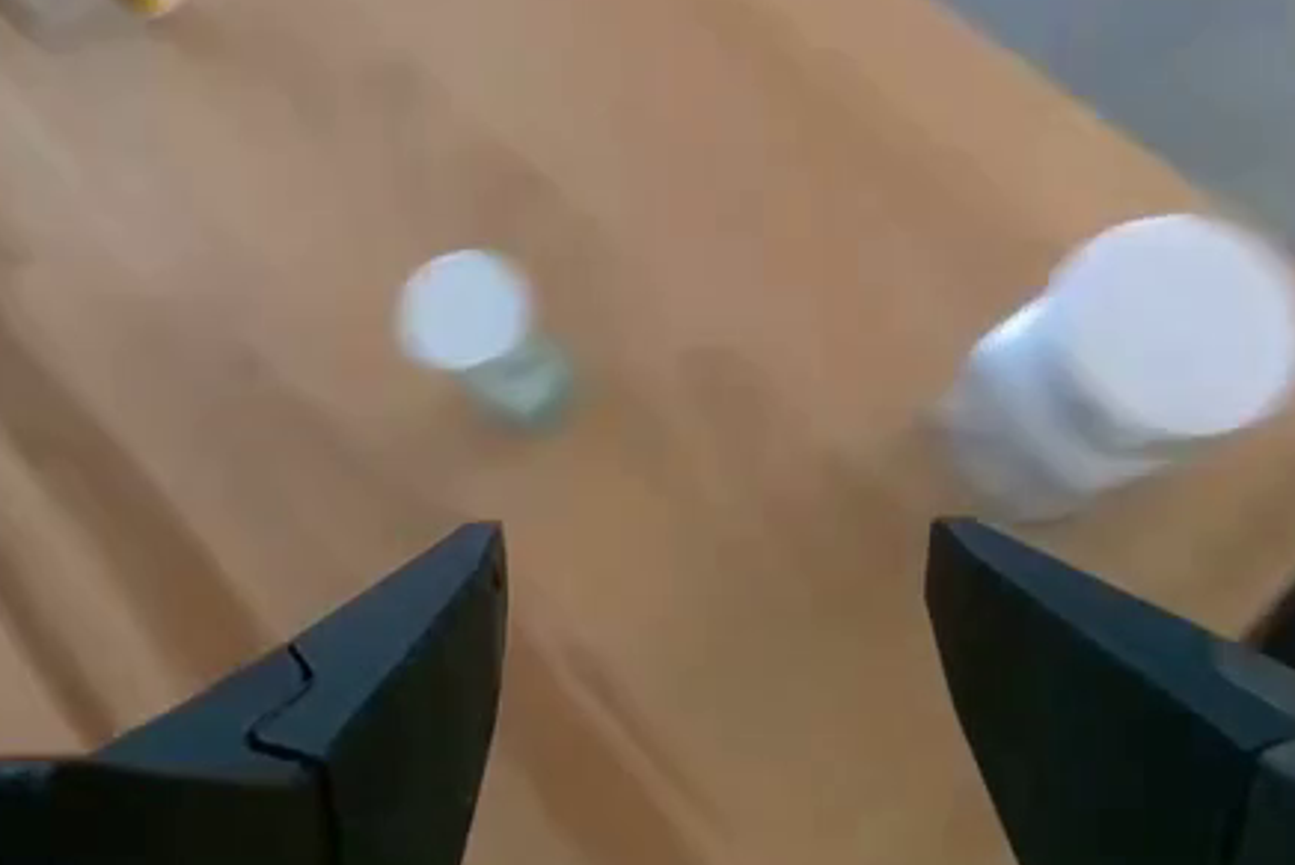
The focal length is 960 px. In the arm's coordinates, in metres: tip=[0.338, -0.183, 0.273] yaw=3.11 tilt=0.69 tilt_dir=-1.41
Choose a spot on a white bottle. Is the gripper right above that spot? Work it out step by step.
White bottle: pixel (1145, 361)
Where the gripper would land: (774, 638)
Error right in the image ≈ 0.065 m
Error up in the image ≈ 0.038 m
Image right, in the arm's axes = (cos(yaw), sin(yaw)) = (cos(3.11), sin(3.11)) = (-1.000, 0.032)
Image up, in the arm's axes = (-sin(yaw), cos(yaw)) = (-0.032, -1.000)
Move = error right * image right + error up * image up = 0.065 * (-1.000, 0.032) + 0.038 * (-0.032, -1.000) = (-0.066, -0.036) m
Goal = tip + move = (0.338, -0.183) + (-0.066, -0.036) = (0.272, -0.219) m
Distance to move = sqrt((-0.066)^2 + (-0.036)^2) = 0.075 m
Lined up (within 0.02 m)? 0.075 >= 0.02, so no
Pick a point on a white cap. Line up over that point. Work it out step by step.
White cap: pixel (464, 313)
Where the gripper would land: (774, 638)
Error right in the image ≈ -0.059 m
Error up in the image ≈ 0.062 m
Image right, in the arm's axes = (cos(yaw), sin(yaw)) = (cos(3.11), sin(3.11)) = (-1.000, 0.032)
Image up, in the arm's axes = (-sin(yaw), cos(yaw)) = (-0.032, -1.000)
Move = error right * image right + error up * image up = -0.059 * (-1.000, 0.032) + 0.062 * (-0.032, -1.000) = (0.057, -0.064) m
Goal = tip + move = (0.338, -0.183) + (0.057, -0.064) = (0.395, -0.247) m
Distance to move = sqrt(0.057^2 + (-0.064)^2) = 0.086 m
Already lined up (within 0.02 m)? 0.086 >= 0.02, so no
